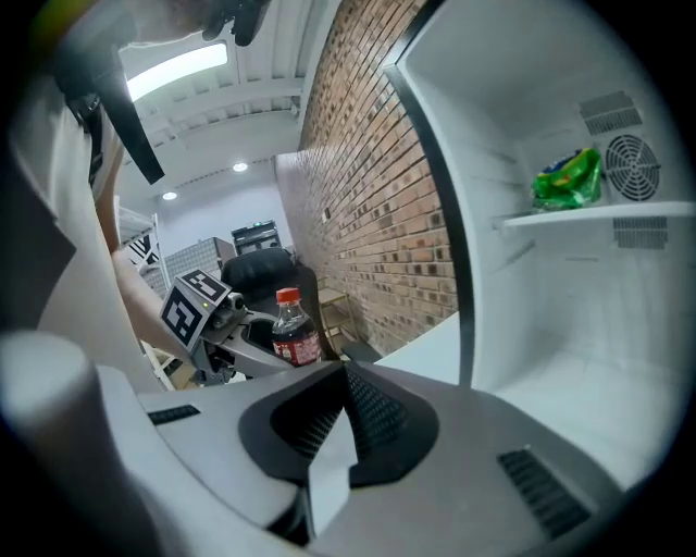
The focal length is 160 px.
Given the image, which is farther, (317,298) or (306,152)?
(306,152)

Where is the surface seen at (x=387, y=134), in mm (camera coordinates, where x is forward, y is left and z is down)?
(522, -168, -572)

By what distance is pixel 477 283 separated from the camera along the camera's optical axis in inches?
4.99

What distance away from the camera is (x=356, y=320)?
1628mm

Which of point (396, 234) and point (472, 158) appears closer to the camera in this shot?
point (472, 158)

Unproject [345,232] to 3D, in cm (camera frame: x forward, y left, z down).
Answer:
(122.5, 0.3, -34.6)

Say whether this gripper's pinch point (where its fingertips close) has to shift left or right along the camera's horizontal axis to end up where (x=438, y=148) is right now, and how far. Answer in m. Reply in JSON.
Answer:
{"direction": "right", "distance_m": 0.091}

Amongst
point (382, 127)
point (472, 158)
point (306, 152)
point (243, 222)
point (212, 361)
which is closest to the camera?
point (472, 158)

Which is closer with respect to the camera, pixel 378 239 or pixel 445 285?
pixel 445 285

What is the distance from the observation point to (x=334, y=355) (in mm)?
789

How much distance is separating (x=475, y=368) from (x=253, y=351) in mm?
254

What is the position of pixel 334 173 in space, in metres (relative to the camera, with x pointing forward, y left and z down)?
(1.061, 0.080, -0.747)

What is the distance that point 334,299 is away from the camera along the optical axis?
4.517 ft

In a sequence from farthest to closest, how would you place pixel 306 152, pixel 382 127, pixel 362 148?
pixel 306 152 > pixel 362 148 > pixel 382 127

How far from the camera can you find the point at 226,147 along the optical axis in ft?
4.283

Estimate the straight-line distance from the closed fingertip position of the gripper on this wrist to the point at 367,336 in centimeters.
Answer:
148.5

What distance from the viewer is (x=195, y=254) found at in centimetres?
207.8

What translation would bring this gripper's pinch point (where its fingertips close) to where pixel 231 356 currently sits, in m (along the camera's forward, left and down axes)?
(0.054, 0.129, 0.040)

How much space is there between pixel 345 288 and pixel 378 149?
1.256m

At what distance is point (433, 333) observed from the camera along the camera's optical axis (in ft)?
1.336

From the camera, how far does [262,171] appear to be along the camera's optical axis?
4235 mm

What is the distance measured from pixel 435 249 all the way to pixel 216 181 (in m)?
5.898

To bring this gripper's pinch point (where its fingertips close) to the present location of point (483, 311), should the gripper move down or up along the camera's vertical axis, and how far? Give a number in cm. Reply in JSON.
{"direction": "up", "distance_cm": 2.0}

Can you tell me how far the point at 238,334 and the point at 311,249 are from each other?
8.398 ft

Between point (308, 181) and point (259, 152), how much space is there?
0.747 m

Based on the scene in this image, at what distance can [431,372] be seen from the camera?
28.2 cm

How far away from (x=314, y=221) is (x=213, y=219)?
396.0 cm
